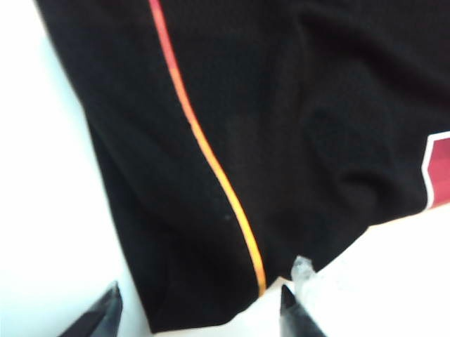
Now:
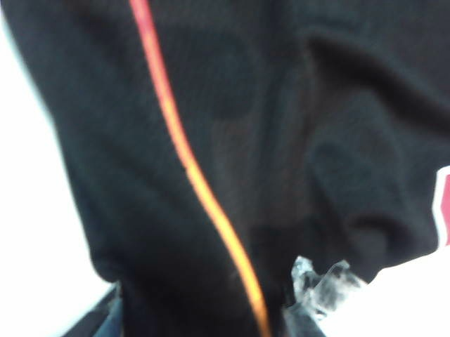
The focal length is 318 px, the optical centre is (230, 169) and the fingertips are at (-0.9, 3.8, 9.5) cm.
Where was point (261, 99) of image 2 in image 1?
[259, 69]
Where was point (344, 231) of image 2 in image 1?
[334, 186]
